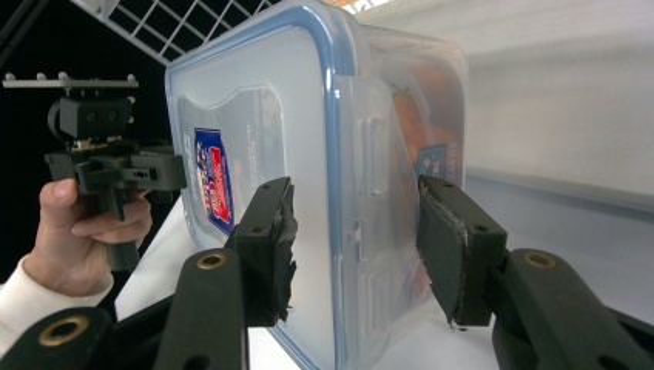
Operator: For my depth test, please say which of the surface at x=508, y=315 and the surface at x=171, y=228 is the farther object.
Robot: surface at x=171, y=228
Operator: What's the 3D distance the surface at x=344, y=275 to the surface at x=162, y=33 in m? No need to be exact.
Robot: 0.31
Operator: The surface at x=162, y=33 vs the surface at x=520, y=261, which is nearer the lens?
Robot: surface at x=520, y=261
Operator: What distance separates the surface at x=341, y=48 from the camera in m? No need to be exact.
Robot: 0.08
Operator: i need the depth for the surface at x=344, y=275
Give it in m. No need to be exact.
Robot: 0.09
